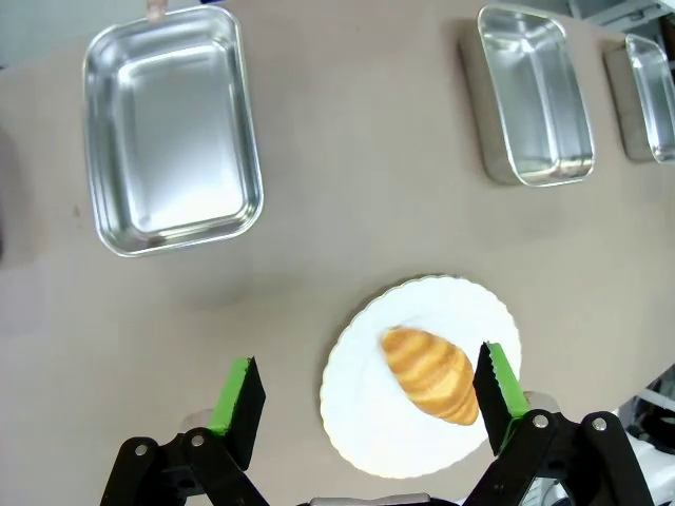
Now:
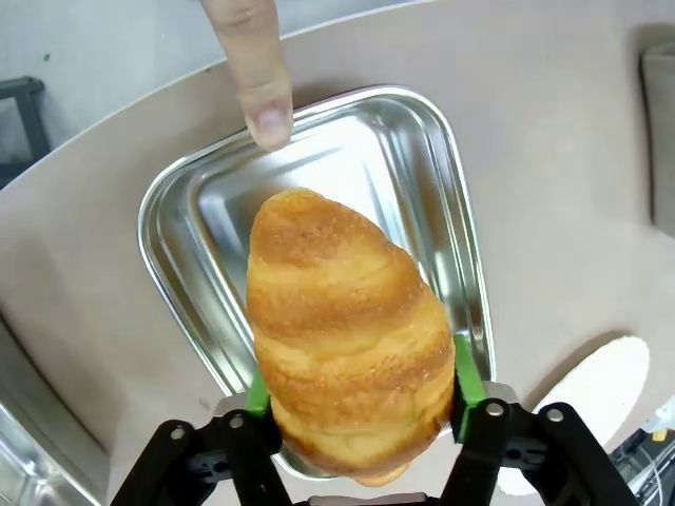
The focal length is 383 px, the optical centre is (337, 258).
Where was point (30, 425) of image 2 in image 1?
out of view
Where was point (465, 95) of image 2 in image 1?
[285, 42]
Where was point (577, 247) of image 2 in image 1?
[386, 165]
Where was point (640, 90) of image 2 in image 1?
[459, 62]
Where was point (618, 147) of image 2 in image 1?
[430, 97]
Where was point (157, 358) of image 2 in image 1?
[64, 169]
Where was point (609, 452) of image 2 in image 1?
hidden
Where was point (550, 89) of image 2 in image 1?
[355, 46]
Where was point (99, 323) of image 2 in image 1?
[43, 137]
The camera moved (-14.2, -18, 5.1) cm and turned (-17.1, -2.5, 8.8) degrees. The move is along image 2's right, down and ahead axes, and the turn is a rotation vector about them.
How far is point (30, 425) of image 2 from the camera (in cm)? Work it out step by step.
Same point in image 1: out of view, so can't triangulate
Estimated depth ≈ 15.1 cm
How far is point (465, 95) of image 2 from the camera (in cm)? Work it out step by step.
Same point in image 1: (285, 42)
Lens distortion: too large to triangulate
Estimated depth ≈ 18.9 cm
